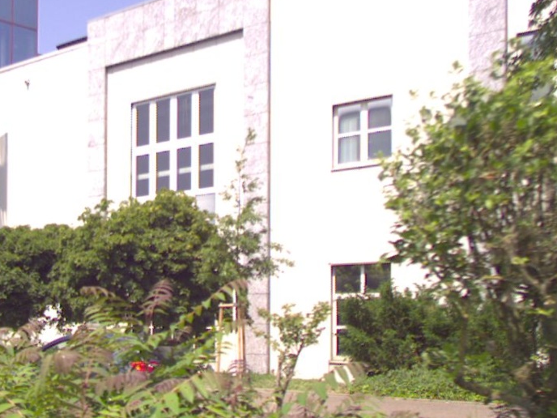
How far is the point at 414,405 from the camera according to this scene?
3417mm

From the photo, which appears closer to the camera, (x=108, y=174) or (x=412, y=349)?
(x=412, y=349)

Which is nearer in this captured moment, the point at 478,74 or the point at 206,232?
the point at 478,74

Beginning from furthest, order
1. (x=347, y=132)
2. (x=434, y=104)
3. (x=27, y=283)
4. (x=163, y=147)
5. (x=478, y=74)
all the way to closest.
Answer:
(x=163, y=147) > (x=347, y=132) > (x=27, y=283) > (x=434, y=104) > (x=478, y=74)

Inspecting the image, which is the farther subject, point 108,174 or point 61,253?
point 108,174

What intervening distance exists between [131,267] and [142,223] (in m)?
1.26

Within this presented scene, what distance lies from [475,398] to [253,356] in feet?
42.8

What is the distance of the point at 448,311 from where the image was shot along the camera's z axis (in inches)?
852

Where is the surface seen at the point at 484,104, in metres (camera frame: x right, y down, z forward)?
(0.73, -0.36, 3.23)

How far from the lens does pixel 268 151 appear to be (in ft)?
92.5

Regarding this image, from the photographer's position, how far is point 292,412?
14205mm

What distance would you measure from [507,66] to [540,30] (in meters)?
0.19

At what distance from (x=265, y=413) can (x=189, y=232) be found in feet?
31.9

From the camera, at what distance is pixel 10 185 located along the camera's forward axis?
34.8 metres

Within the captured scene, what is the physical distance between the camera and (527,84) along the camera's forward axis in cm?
299

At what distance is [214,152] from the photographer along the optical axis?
2944 cm

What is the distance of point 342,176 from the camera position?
26.7m

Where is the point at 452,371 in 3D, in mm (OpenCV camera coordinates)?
(3639, 3408, 18117)

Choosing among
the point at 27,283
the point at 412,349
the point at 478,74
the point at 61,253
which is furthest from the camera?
the point at 27,283

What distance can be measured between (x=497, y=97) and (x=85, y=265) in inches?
756

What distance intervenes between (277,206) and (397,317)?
9564 millimetres

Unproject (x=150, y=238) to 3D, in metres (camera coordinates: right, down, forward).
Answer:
(-3.39, 0.73, 21.39)

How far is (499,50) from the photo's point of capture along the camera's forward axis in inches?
122
